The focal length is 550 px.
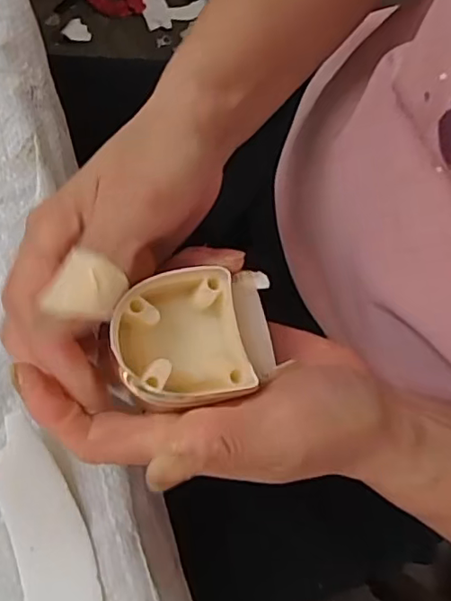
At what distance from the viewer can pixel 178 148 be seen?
0.197 m

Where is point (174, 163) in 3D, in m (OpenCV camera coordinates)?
(-0.020, -0.049, 0.193)

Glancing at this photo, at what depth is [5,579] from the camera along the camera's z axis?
0.245m

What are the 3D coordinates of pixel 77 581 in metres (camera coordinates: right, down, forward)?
(-0.069, 0.125, 0.250)

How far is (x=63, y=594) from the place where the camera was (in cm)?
24.8

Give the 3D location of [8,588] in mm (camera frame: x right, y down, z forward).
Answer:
(-100, 130, 245)

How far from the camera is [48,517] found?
246mm

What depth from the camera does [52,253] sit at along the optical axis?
0.611ft

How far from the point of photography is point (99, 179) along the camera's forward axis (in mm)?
187

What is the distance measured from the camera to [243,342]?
0.207 metres

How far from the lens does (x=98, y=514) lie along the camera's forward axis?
10.09 inches

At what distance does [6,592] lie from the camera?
0.805 feet
